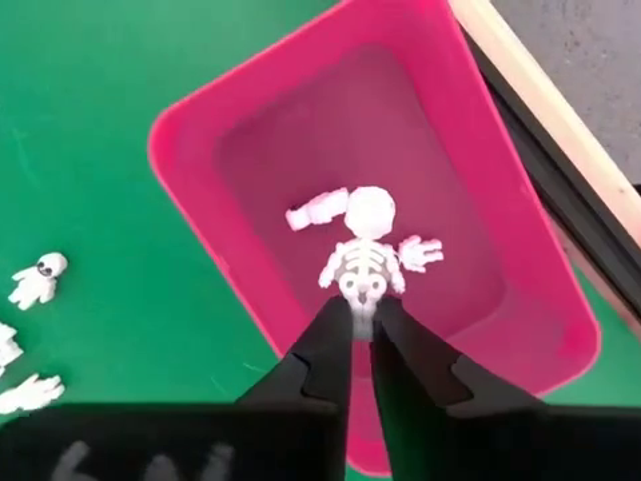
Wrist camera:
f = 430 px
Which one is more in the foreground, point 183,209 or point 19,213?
Point 183,209

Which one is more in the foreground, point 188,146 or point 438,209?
Point 188,146

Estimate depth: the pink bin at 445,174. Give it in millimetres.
228 millimeters

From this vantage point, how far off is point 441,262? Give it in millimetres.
238 millimeters

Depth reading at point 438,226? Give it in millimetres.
233 millimeters

